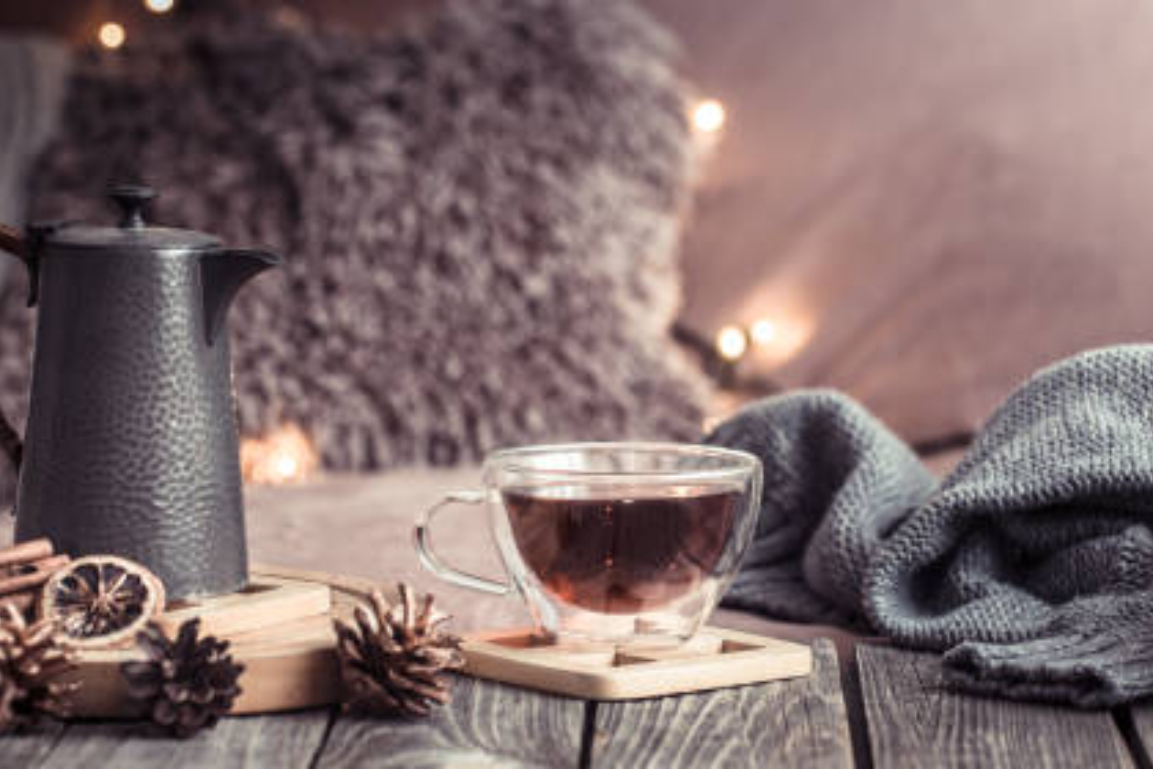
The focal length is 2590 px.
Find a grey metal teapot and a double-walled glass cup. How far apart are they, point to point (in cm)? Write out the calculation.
Grey metal teapot: at (119, 394), depth ≈ 109.8 cm
Double-walled glass cup: at (613, 534), depth ≈ 107.6 cm
Gap across the image ≈ 21.8 cm
Depth gap = 109.8 − 107.6 = 2.2 cm
Total distance = √(gap across the image² + depth gap²) = √(21.8² + 2.2²) = 21.9 cm
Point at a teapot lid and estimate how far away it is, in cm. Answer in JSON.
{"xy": [130, 226], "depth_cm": 111.7}
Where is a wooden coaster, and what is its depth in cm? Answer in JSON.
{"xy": [632, 663], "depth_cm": 108.6}
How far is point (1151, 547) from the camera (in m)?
1.19
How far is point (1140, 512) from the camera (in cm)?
123.0
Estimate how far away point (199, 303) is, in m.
1.13
